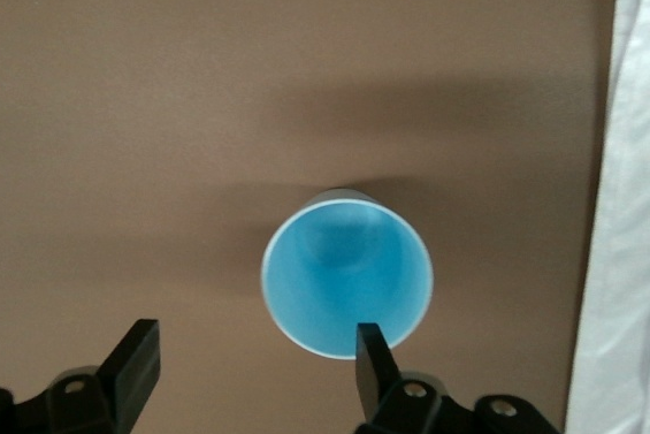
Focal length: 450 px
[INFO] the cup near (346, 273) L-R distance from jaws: right by 0.05 m
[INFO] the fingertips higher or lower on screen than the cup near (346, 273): lower
